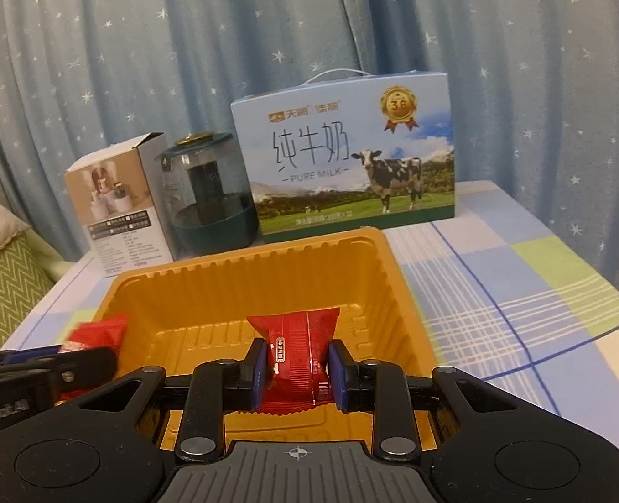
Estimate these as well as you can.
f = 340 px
Would you say the point at (210,262) or the point at (555,213) is farther from the camera?
A. the point at (555,213)
B. the point at (210,262)
A
Give me the direct distance from the point at (546,287) to the point at (555,213).
A. 42.6 centimeters
B. 84.6 centimeters
A
depth of the point at (359,474)
A. 4.8 centimeters
B. 18.5 centimeters
C. 36.1 centimeters
D. 9.4 centimeters
A
please estimate depth for the point at (252,239)
A. 48.3 centimeters
B. 25.9 centimeters
A
Can you tell if the point at (333,31) is closer to the camera than the point at (168,285)?
A. No
B. Yes
A
Is the point at (546,287) less than 60 centimeters away from where the picture was taken?
A. No
B. Yes
B
How far are the point at (168,285) and the point at (252,239) from each other?
A. 18.4 centimeters
B. 8.6 centimeters
A
